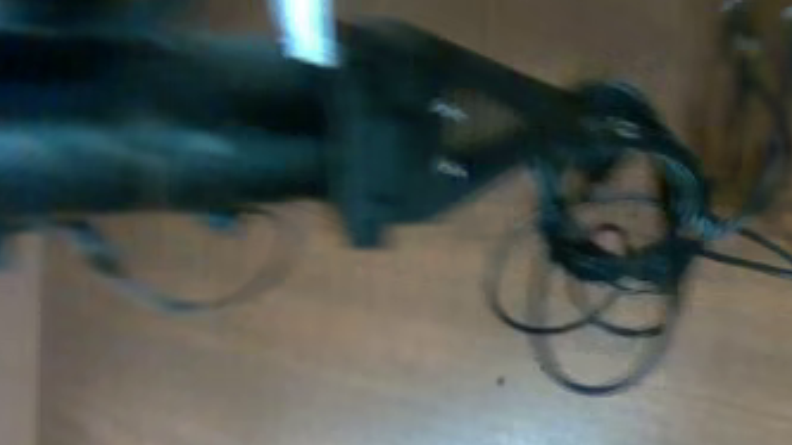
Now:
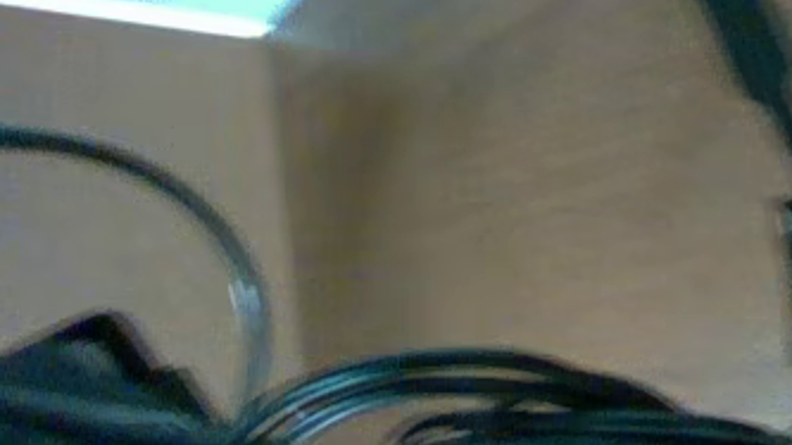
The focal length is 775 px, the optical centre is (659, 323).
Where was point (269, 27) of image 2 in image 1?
out of view
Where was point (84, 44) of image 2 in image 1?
out of view
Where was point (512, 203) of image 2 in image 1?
hidden
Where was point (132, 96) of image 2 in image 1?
out of view
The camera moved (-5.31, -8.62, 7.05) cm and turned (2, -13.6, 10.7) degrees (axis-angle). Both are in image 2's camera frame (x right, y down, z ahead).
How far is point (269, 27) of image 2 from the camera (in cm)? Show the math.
Match in image 1: out of view, so can't triangulate
Depth ≈ 84.7 cm
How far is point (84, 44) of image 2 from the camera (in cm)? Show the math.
Match in image 1: out of view, so can't triangulate
Depth ≈ 75.5 cm
